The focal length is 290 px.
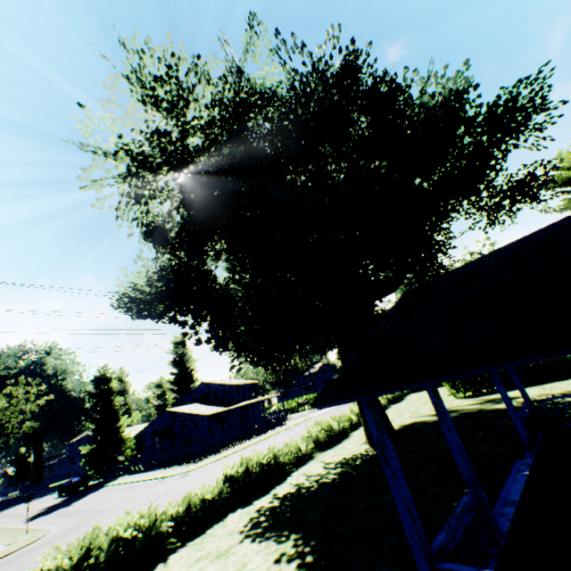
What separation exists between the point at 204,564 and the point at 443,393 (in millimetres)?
25800

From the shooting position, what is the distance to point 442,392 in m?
28.0

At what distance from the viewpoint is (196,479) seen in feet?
69.6

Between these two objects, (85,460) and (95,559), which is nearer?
(95,559)

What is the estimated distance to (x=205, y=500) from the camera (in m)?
12.2

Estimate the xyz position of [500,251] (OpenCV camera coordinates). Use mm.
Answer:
(5563, -891, 7402)

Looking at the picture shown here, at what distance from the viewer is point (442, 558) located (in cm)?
434

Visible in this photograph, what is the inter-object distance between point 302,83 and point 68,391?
81253mm

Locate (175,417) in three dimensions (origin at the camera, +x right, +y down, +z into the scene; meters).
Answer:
(-15.85, 19.06, 41.06)

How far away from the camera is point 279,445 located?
83.0ft

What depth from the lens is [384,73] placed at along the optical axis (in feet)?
49.7

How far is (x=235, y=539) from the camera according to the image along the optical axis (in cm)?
948

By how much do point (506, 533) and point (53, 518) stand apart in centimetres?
3169

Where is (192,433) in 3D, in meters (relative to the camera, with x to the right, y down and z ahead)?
(-12.95, 20.51, 39.66)

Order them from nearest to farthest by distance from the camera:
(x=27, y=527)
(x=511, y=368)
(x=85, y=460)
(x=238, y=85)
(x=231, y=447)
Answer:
(x=511, y=368)
(x=238, y=85)
(x=27, y=527)
(x=231, y=447)
(x=85, y=460)

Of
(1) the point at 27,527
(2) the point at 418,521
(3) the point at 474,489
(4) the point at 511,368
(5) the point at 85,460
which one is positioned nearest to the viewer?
(2) the point at 418,521

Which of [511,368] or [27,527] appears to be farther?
[27,527]

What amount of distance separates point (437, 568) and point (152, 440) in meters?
46.9

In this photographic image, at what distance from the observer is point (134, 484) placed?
28344 mm

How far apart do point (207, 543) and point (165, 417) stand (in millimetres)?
36567

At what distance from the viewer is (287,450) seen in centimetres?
1681

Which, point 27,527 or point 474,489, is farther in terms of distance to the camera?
point 27,527

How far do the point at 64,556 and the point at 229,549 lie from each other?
17.0 ft
